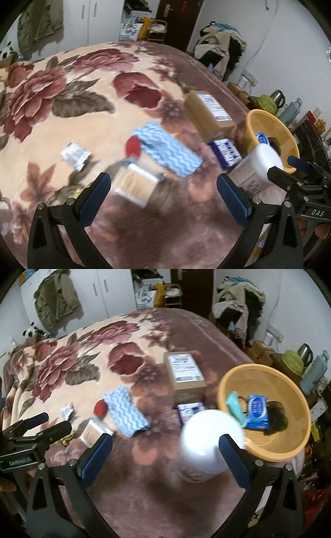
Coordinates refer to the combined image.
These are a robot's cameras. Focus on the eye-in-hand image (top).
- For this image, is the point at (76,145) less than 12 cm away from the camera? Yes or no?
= No
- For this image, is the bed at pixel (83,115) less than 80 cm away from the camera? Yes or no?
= Yes
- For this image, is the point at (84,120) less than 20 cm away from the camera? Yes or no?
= No
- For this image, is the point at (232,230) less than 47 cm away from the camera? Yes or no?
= Yes
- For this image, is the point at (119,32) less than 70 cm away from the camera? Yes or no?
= No
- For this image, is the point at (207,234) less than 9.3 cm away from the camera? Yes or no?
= No
